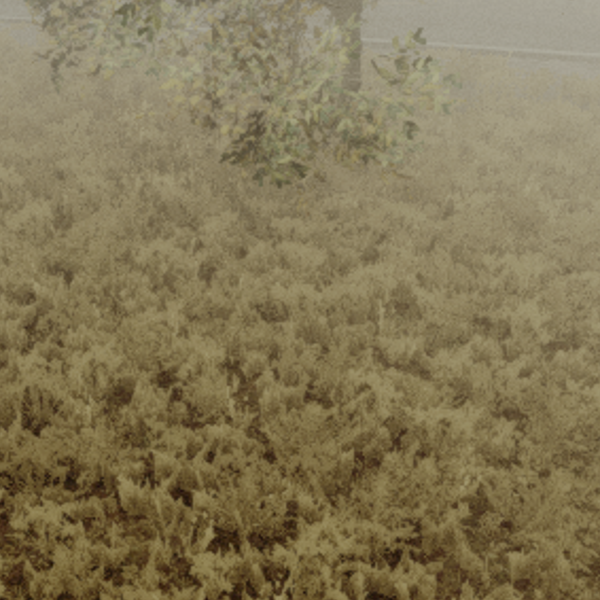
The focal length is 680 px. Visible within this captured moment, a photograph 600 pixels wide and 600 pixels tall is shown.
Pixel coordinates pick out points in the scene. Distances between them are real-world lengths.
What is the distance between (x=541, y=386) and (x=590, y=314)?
1397 mm

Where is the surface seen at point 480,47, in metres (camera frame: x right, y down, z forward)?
(3.98, -5.86, 16.53)

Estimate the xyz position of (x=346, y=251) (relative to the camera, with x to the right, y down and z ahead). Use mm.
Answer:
(510, -626, 8719)

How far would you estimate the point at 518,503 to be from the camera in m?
5.77

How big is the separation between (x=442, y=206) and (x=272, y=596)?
6303mm

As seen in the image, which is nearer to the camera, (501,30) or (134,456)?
(134,456)

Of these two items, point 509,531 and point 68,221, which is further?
point 68,221

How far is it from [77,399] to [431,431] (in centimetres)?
312

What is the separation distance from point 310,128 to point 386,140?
2.74ft

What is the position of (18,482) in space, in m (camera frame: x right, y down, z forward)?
(-2.33, 1.51, 5.33)

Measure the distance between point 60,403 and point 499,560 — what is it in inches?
157

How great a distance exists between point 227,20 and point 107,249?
3.91 meters

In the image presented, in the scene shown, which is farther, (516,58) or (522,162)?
(516,58)

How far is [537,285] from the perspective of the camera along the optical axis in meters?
8.13

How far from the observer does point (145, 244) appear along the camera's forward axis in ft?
27.4

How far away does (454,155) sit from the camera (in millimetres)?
10453

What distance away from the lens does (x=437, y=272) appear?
840 cm

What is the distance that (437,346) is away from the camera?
307 inches

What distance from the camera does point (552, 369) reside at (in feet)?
24.4

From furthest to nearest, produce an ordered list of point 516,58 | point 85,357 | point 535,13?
1. point 535,13
2. point 516,58
3. point 85,357

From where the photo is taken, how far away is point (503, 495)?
597cm

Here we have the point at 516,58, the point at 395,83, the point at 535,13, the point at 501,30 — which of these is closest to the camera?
the point at 395,83

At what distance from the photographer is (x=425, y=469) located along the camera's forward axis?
221 inches
